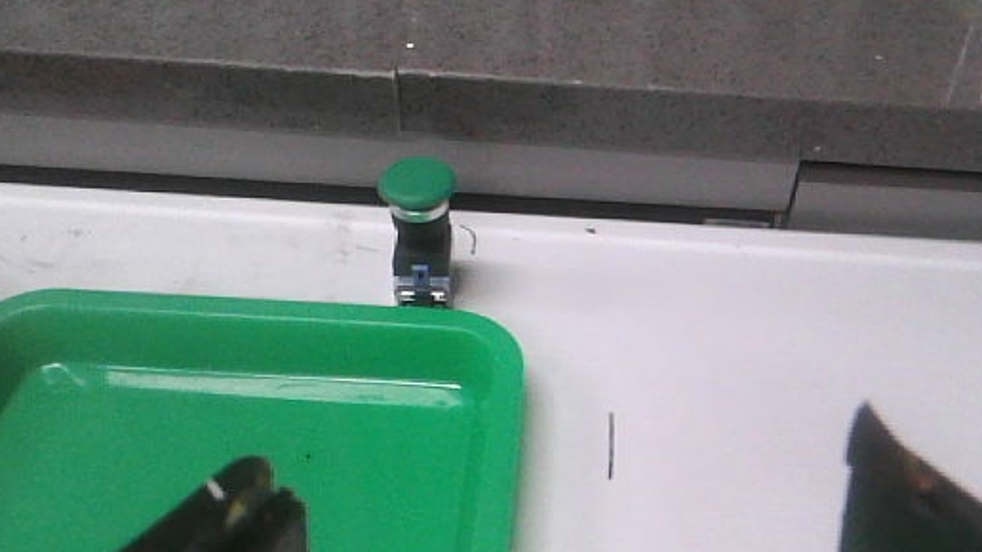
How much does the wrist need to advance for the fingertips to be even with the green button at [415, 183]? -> 34.1 cm
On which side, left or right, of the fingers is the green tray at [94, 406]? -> left
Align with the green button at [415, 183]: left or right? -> left
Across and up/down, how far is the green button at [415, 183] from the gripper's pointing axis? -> left by 7.0 cm, down by 5.3 cm
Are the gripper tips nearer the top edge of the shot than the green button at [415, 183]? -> no
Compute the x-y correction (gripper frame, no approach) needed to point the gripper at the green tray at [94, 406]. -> left by 21.6 cm, down by 14.6 cm
